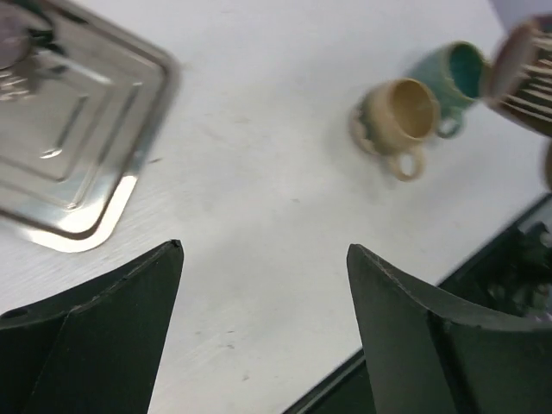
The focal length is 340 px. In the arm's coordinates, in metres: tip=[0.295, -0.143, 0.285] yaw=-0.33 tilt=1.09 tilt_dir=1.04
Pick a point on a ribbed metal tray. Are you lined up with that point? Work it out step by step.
Ribbed metal tray: pixel (75, 138)
Spot straight below the gripper: (191, 259)
Error right in the image ≈ -0.135 m
Error up in the image ≈ 0.130 m
Image right, in the arm's axes = (cos(yaw), sin(yaw)) = (cos(-0.33), sin(-0.33)) = (0.946, -0.324)
Image up, in the arm's axes = (-sin(yaw), cos(yaw)) = (0.324, 0.946)
Move = error right × image right + error up × image up = -0.135 × (0.946, -0.324) + 0.130 × (0.324, 0.946) = (-0.086, 0.167) m
Target = tip + move = (0.295, -0.143) + (-0.086, 0.167) = (0.209, 0.024) m
Distance to move = √((-0.086)² + 0.167²) = 0.188 m
Lined up (within 0.02 m)? 0.188 ≥ 0.02, so no
